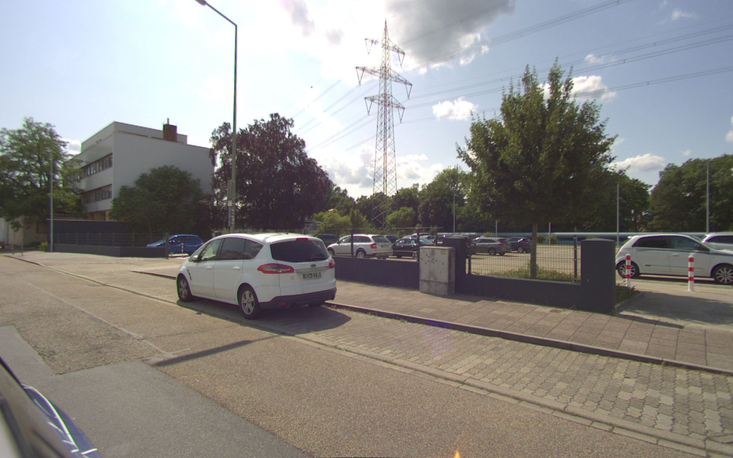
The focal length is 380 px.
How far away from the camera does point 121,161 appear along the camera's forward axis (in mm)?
41062

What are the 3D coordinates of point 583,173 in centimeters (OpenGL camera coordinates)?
(634, 150, -1082)

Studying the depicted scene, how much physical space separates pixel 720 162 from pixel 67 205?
114344 mm

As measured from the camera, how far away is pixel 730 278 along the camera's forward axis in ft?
37.4

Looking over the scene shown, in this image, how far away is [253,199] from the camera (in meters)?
42.1

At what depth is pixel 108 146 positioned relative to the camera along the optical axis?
42519 millimetres

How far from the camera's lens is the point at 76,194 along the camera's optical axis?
50658 mm

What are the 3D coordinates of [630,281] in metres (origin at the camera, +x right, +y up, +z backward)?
(8.19, -1.59, -11.55)

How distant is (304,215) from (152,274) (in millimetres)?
29768

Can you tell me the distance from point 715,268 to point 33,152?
57076 mm

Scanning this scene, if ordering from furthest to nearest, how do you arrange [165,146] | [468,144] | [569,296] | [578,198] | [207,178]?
[207,178], [165,146], [468,144], [578,198], [569,296]

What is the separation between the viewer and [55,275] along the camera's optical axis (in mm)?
15219

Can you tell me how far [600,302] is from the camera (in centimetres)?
676

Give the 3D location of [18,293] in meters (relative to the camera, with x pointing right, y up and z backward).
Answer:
(-8.94, -1.68, -9.96)

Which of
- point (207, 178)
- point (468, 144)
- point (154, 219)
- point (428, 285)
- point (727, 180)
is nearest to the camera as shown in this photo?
point (428, 285)

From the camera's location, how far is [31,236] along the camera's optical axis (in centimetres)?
4666

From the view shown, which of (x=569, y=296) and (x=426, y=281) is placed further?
(x=426, y=281)

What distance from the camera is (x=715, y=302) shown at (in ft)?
25.4

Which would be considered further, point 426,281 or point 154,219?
point 154,219

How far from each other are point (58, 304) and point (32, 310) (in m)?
0.70

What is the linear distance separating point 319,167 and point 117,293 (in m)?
33.2

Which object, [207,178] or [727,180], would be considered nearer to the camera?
[207,178]

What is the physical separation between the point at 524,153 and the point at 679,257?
7.00 meters
